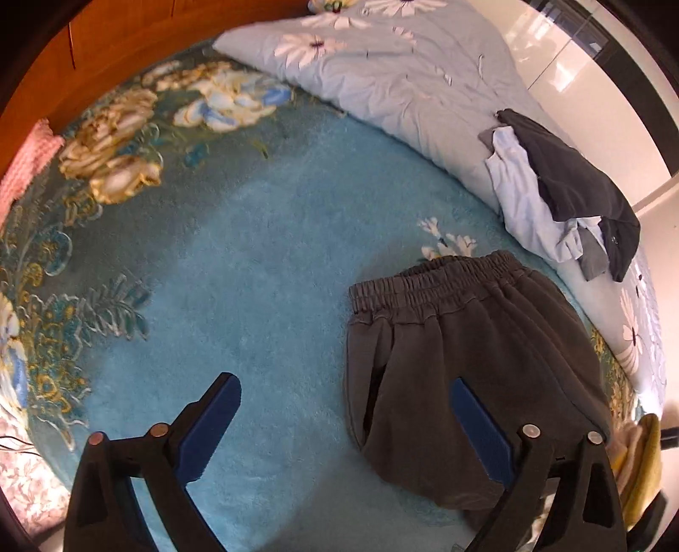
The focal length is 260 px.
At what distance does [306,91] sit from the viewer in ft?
1.14

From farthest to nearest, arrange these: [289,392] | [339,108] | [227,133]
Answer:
[339,108], [227,133], [289,392]

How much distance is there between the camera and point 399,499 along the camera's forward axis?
0.634ft

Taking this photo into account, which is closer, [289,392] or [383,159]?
[289,392]

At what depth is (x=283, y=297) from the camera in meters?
0.24

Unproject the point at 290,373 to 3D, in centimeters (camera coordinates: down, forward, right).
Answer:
(6.6, 21.7, -4.5)

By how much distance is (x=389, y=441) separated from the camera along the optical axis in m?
0.19

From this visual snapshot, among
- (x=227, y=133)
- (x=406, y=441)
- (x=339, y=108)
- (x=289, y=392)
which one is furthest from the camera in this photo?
(x=339, y=108)

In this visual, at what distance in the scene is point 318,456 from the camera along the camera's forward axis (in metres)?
0.20

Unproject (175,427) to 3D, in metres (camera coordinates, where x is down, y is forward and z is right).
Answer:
(0.041, 0.062, -0.053)

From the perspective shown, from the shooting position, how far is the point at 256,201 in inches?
10.25

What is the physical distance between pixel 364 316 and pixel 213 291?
140 mm

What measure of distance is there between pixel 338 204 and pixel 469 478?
303 mm

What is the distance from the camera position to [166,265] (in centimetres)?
21.5

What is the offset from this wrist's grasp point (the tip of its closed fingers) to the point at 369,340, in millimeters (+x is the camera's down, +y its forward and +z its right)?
(1, 83, 22)

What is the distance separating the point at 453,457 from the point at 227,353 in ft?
0.69

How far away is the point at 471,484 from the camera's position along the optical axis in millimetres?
158

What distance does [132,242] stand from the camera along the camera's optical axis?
0.21 m

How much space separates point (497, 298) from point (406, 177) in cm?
20.5

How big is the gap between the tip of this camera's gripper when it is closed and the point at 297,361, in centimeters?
10.1

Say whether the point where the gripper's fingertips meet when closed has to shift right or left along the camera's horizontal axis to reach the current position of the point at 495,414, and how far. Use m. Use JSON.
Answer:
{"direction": "right", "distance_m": 0.056}

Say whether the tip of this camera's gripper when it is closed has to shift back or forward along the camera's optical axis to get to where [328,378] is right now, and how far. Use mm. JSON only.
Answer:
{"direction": "forward", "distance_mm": 92}

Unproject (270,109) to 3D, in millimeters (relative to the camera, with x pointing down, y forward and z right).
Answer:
(-288, 315, -111)

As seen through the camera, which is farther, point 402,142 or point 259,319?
point 402,142

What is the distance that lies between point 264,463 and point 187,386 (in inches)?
3.69

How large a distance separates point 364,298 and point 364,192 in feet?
0.47
